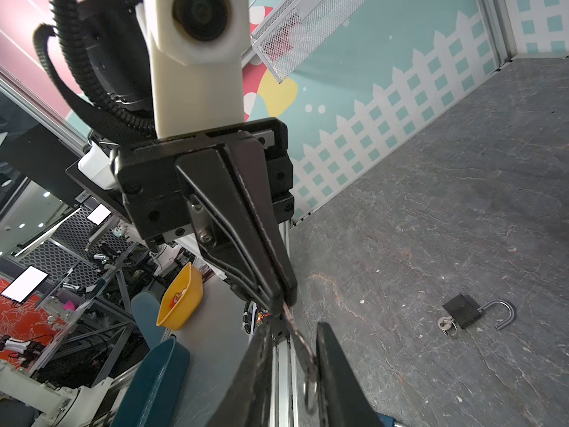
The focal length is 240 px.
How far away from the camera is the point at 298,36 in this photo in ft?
1.513

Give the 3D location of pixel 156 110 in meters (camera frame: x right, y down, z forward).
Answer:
(-0.062, -0.047, 0.117)

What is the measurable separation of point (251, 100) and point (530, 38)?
678 mm

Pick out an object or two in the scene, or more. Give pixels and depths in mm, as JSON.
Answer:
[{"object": "small key", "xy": [445, 324], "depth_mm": 306}]

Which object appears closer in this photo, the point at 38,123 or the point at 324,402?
the point at 324,402

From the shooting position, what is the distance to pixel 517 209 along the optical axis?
331 mm

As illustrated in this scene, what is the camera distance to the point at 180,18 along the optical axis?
86 mm

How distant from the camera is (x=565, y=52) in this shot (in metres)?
0.462

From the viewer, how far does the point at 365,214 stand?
1.815 ft

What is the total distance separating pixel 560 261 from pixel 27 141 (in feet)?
3.727

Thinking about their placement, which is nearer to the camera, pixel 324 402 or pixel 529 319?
pixel 324 402

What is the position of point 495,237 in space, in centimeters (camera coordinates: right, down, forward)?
(30.2, 3.1, 32.9)

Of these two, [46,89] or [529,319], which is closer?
[529,319]

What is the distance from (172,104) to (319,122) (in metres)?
0.612

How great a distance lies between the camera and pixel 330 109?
0.658 metres

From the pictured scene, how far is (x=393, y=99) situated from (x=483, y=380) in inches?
24.32

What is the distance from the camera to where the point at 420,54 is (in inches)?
23.39

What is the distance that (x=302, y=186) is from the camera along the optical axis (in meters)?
0.772
